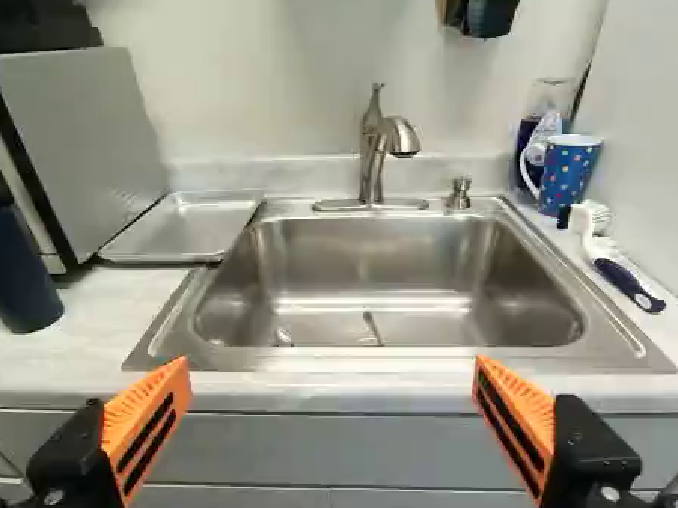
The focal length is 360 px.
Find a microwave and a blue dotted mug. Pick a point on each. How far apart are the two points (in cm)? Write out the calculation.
Microwave: at (45, 130), depth ≈ 49.8 cm
Blue dotted mug: at (571, 156), depth ≈ 64.5 cm
Gap in the image plane ≈ 83.9 cm
Depth gap = 64.5 − 49.8 = 14.7 cm
Straight-line distance = √(gap in the image plane² + depth gap²) = √(83.9² + 14.7²) = 85.2 cm
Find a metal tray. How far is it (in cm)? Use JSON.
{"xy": [189, 228], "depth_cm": 73.8}
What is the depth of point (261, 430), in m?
0.422
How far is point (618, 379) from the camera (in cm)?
37.9
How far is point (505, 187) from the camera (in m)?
0.841
